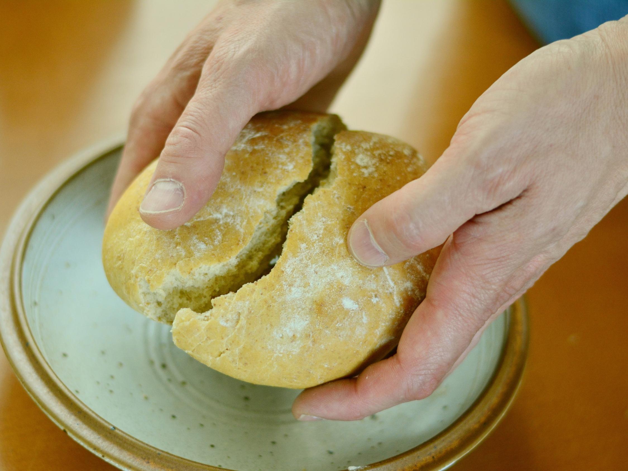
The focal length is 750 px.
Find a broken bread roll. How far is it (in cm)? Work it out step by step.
Location: (291, 230)
Edge pixels: (131, 305), (424, 169)
Apparent size = sqrt((424 - 131)**2 + (305 - 169)**2) = 323 px
Physical size ~ 11.0 cm
Distance from the camera = focal length * physical size / apparent size = 750 * 11.0 / 323 = 25.5 cm
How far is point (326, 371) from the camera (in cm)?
25.3
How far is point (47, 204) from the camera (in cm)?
29.7
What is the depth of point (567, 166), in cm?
23.6
